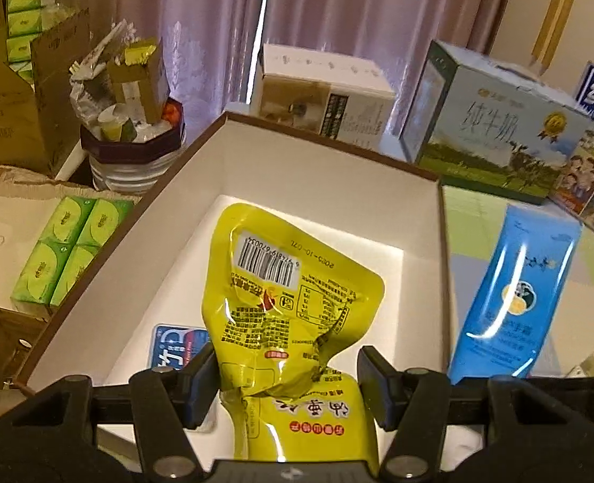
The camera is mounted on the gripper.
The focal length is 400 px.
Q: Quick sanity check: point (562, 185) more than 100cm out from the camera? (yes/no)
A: no
